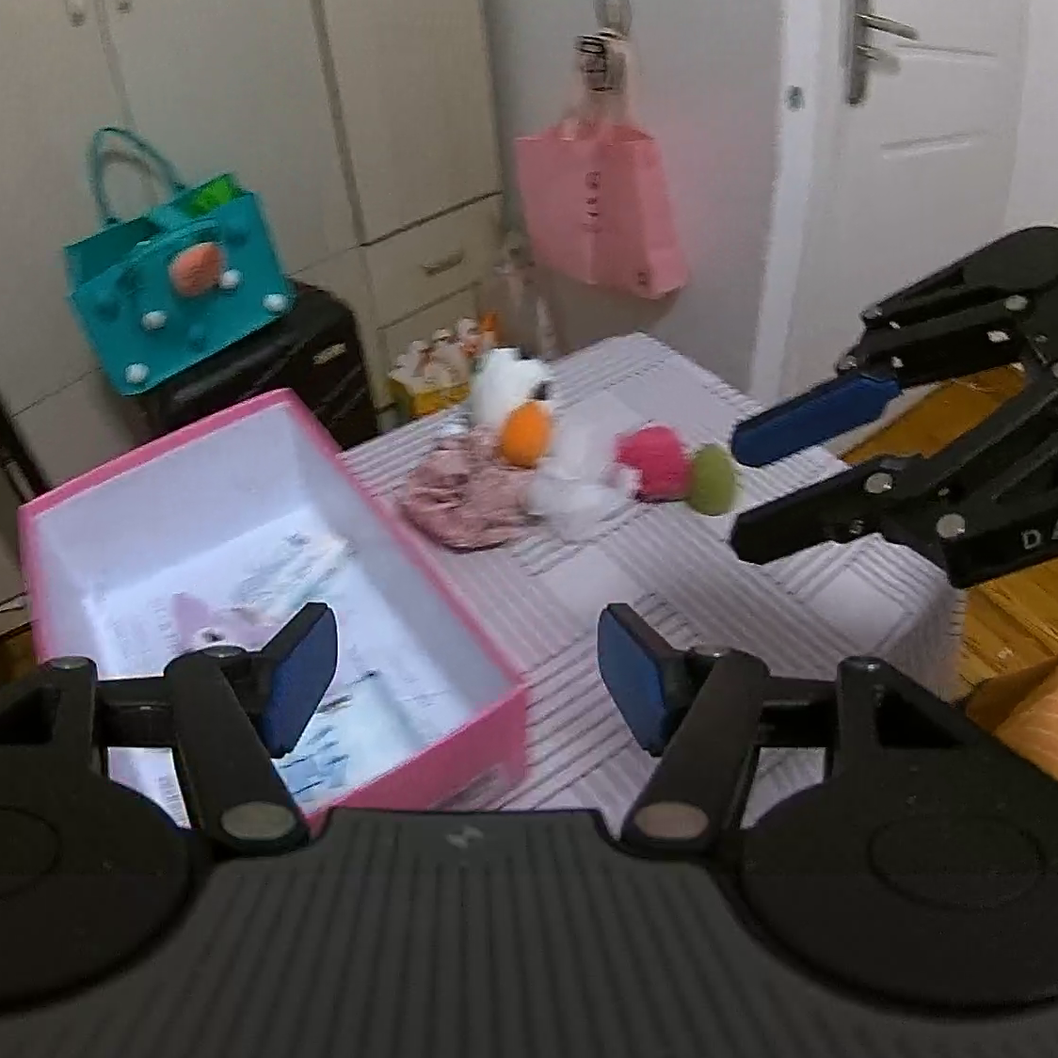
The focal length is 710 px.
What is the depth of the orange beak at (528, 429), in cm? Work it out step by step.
True size ≈ 5.2 cm
Edge pixels: (512, 464), (542, 403)
Size in the image = sqrt((542 - 512)^2 + (464 - 403)^2) = 68 px
Depth = focal length * true size / size in the image = 710 * 5.2 / 68 = 54.3 cm
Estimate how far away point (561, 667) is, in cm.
41.7
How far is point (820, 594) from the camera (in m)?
0.43
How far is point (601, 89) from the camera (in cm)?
101.8
